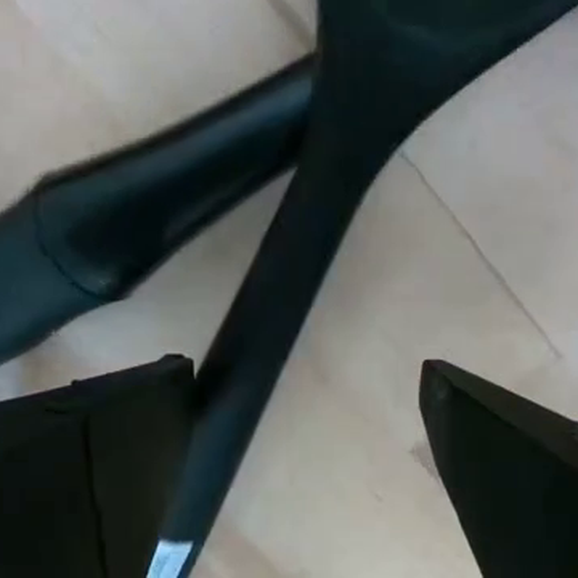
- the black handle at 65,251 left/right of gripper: left
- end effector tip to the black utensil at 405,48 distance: 66 mm
